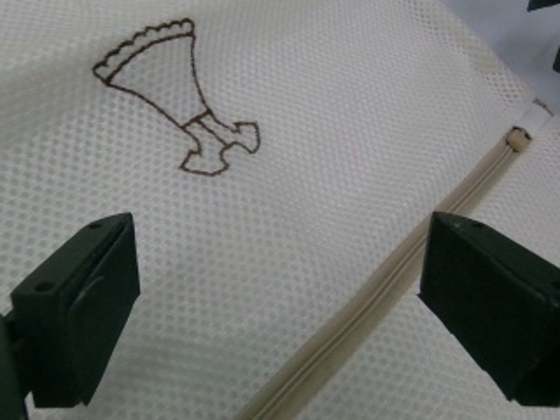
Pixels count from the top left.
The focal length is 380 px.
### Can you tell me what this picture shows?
Two dark gripper jaws are held over white mesh fabric that has a beige zipper and a dress-like outline stitched in brown thread.

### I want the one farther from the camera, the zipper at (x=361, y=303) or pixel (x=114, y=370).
The zipper at (x=361, y=303)

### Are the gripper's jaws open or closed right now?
Open

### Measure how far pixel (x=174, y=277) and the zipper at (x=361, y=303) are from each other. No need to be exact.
About 8 centimeters

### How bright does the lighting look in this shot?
Somewhat dim and uneven

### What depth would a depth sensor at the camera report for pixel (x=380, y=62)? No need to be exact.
About 24 centimeters

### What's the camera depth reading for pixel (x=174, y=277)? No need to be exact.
About 14 centimeters

